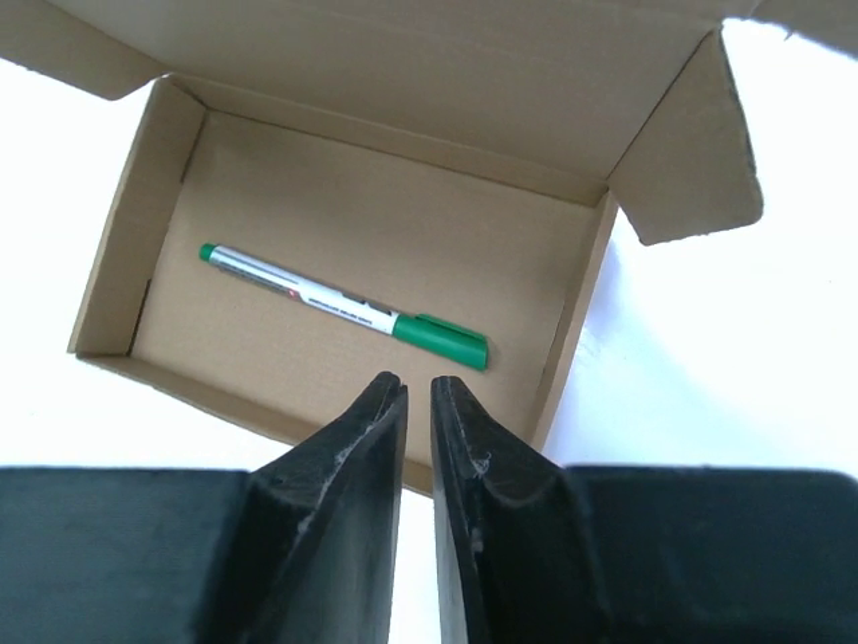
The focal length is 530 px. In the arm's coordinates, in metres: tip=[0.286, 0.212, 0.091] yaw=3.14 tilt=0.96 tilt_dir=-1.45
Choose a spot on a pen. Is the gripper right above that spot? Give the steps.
Pen: at (451, 341)
Where the gripper would land: (451, 374)
Offset right in the image ≈ 0.001 m
Offset up in the image ≈ 0.014 m
Image right, in the arm's axes = (cos(yaw), sin(yaw)) = (cos(3.14), sin(3.14)) = (-1.000, 0.002)
Image up, in the arm's axes = (-sin(yaw), cos(yaw)) = (-0.002, -1.000)
Move = offset right * image right + offset up * image up = 0.001 * (-1.000, 0.002) + 0.014 * (-0.002, -1.000) = (-0.001, -0.014) m
Goal = tip + move = (0.286, 0.212) + (-0.001, -0.014) = (0.285, 0.198) m
Length of the move = sqrt((-0.001)^2 + (-0.014)^2) = 0.014 m
Lined up (within 0.02 m)? 0.014 < 0.02, so yes
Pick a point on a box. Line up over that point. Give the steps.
Box: at (431, 157)
Where the gripper would land: (451, 374)
Offset right in the image ≈ -0.008 m
Offset up in the image ≈ 0.094 m
Image right, in the arm's axes = (cos(yaw), sin(yaw)) = (cos(3.14), sin(3.14)) = (-1.000, 0.002)
Image up, in the arm's axes = (-sin(yaw), cos(yaw)) = (-0.002, -1.000)
Move = offset right * image right + offset up * image up = -0.008 * (-1.000, 0.002) + 0.094 * (-0.002, -1.000) = (0.008, -0.094) m
Goal = tip + move = (0.286, 0.212) + (0.008, -0.094) = (0.294, 0.118) m
Length of the move = sqrt(0.008^2 + (-0.094)^2) = 0.094 m
Lined up to begin with (within 0.02 m)? 0.094 >= 0.02, so no
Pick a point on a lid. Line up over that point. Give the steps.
Lid: at (603, 93)
Where the gripper would land: (451, 374)
Offset right in the image ≈ 0.047 m
Offset up in the image ≈ 0.065 m
Image right, in the arm's axes = (cos(yaw), sin(yaw)) = (cos(3.14), sin(3.14)) = (-1.000, 0.002)
Image up, in the arm's axes = (-sin(yaw), cos(yaw)) = (-0.002, -1.000)
Move = offset right * image right + offset up * image up = 0.047 * (-1.000, 0.002) + 0.065 * (-0.002, -1.000) = (-0.047, -0.065) m
Goal = tip + move = (0.286, 0.212) + (-0.047, -0.065) = (0.239, 0.147) m
Length of the move = sqrt((-0.047)^2 + (-0.065)^2) = 0.080 m
Lined up to begin with (within 0.02 m)? 0.080 >= 0.02, so no
